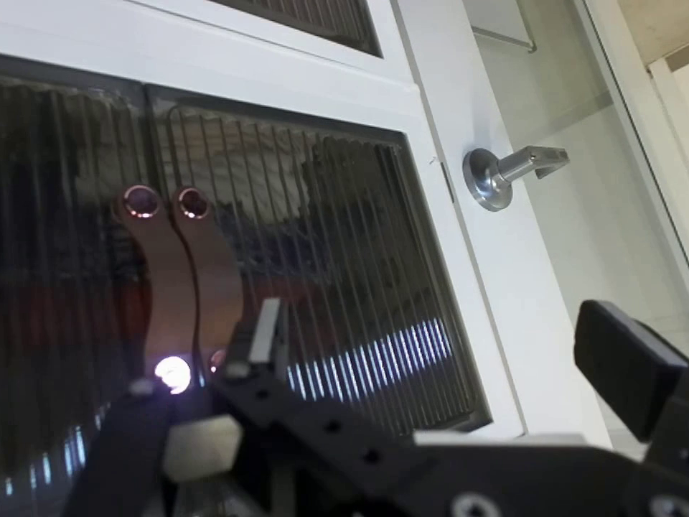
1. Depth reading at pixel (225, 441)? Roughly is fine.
4 inches.
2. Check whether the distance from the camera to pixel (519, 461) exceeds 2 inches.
Yes.
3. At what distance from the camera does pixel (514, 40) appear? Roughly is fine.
It's about 46 inches away.
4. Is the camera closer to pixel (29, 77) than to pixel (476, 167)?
Yes.
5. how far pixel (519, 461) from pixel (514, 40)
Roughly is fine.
Best guess: 49 inches.
